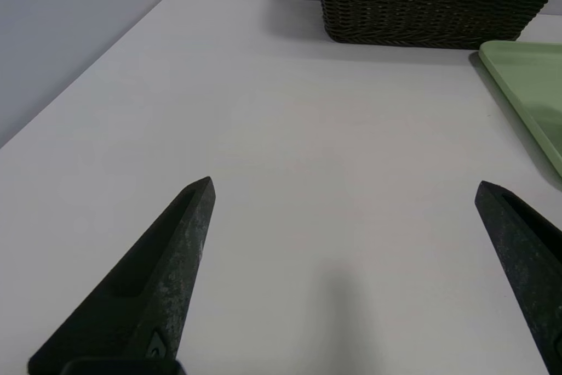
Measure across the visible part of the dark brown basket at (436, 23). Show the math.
True size ~ 23.5 cm
Edge pixels: (325, 24), (526, 24)
Size in pixels = 526 - 325 = 201 px
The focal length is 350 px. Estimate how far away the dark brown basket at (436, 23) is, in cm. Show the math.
Depth = focal length * true size / size in pixels = 350 * 23.5 / 201 = 40.9 cm
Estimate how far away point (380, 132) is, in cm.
30.0
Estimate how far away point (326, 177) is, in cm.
25.6
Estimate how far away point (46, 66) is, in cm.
31.5
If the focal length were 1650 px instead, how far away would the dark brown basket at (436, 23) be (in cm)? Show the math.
Depth = focal length * true size / size in pixels = 1650 * 23.5 / 201 = 192.9 cm
